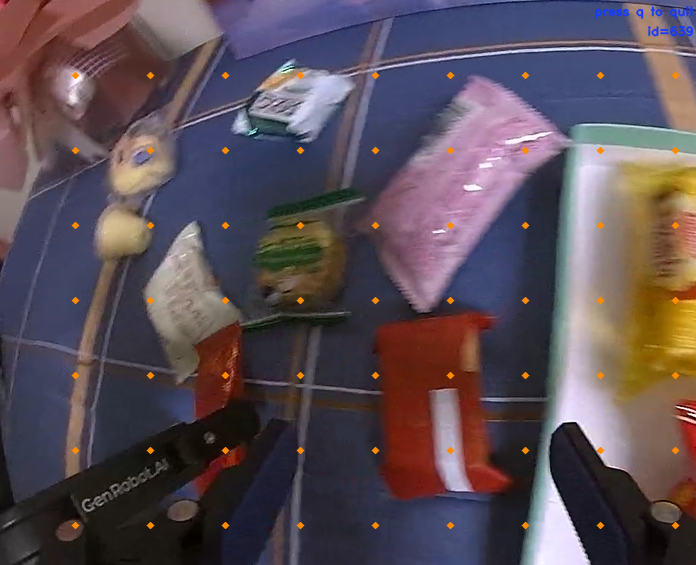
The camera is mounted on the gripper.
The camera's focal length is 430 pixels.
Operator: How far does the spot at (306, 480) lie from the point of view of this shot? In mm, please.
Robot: approximately 194 millimeters
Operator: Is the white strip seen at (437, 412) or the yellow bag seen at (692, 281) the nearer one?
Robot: the yellow bag
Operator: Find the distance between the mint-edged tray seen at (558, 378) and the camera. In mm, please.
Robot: approximately 139 millimeters
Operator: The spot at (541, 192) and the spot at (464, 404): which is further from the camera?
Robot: the spot at (541, 192)
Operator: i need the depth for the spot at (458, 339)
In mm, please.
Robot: approximately 164 millimeters
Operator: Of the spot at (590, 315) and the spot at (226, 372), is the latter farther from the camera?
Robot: yes
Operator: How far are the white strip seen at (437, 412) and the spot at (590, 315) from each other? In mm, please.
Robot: approximately 80 millimeters
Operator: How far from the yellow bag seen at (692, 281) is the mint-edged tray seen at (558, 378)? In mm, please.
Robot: approximately 62 millimeters
